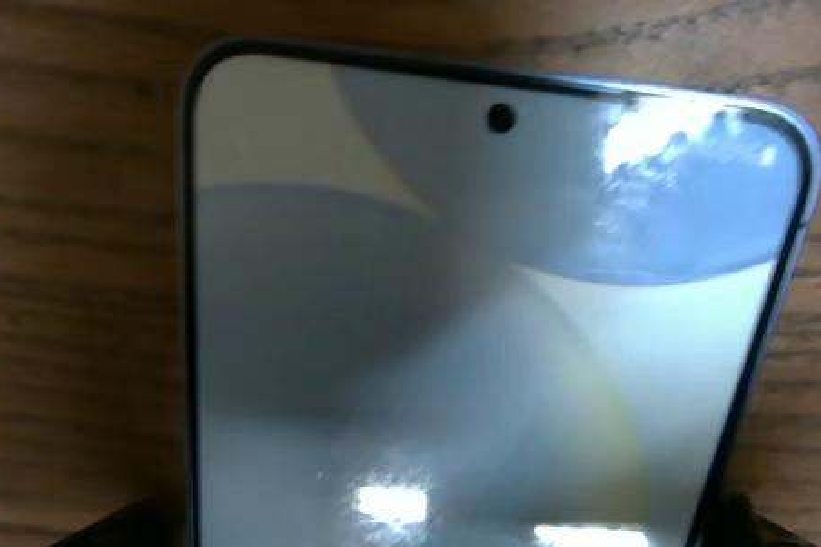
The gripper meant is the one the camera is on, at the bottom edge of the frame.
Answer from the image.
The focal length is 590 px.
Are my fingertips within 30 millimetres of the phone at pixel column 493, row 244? No
